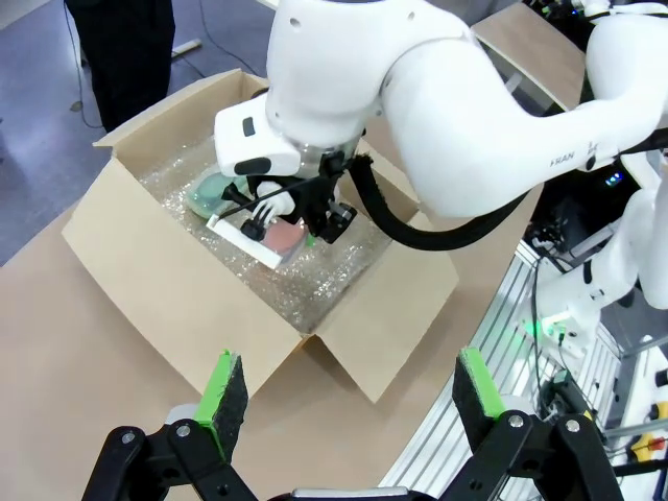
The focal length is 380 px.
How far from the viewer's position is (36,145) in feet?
4.556

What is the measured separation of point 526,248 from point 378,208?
730 millimetres

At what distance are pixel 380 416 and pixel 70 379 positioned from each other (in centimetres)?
41.6

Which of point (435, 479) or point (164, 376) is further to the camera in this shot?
point (435, 479)

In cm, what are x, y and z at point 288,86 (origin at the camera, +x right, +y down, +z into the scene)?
(-3.2, -12.0, 24.8)

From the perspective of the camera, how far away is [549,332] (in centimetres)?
78.1

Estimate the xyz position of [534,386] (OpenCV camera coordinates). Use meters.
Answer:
(0.455, 0.294, 0.736)

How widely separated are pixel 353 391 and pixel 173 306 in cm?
25.7

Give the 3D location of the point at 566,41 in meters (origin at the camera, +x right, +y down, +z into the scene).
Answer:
(1.569, -1.452, 1.910)

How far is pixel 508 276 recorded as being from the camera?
0.849 metres

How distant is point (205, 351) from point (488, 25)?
1.864 m

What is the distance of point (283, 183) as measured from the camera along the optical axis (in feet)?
1.084

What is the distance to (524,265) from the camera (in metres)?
0.878

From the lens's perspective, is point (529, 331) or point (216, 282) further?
point (529, 331)

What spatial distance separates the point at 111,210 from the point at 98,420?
0.265 metres

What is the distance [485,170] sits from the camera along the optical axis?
214 mm

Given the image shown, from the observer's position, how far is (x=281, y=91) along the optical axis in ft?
0.840

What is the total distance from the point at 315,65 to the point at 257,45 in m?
2.205

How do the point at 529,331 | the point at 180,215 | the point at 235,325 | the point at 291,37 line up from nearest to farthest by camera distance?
the point at 291,37 → the point at 235,325 → the point at 180,215 → the point at 529,331

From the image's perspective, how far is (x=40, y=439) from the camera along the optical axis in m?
0.333

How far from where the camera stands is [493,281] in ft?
2.083

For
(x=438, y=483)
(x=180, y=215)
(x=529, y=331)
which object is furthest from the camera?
(x=529, y=331)

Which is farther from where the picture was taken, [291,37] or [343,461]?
[343,461]
